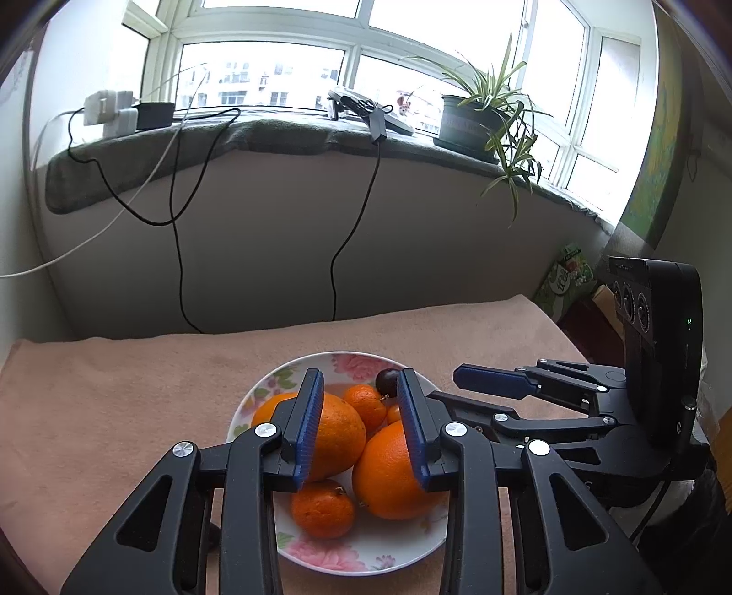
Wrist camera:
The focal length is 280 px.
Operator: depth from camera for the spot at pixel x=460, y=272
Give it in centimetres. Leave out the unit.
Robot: 55.3
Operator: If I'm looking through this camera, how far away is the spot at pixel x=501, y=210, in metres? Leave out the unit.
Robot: 0.490
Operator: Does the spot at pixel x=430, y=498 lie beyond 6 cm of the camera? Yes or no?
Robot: Yes.
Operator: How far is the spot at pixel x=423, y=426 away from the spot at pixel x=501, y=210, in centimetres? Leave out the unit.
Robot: 53.7
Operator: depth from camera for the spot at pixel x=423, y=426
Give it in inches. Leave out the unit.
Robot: 3.1
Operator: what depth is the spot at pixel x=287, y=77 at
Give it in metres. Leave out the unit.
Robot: 0.783
